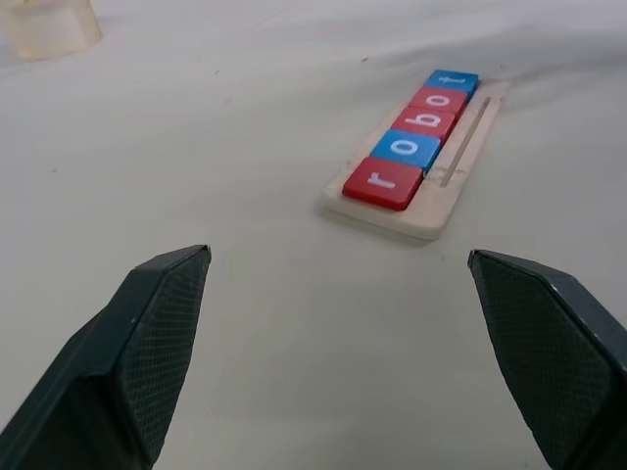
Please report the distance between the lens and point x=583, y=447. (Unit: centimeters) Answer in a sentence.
The z-distance from the camera to point x=583, y=447 is 6.2 centimeters.
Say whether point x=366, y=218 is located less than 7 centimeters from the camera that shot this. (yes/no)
no
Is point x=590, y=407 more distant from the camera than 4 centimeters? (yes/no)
yes
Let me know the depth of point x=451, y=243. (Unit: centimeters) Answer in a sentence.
Measured from the camera, point x=451, y=243 is 17.4 centimeters away.
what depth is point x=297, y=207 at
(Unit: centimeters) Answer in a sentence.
Relative to the camera, point x=297, y=207 sits at a depth of 19.5 centimeters.
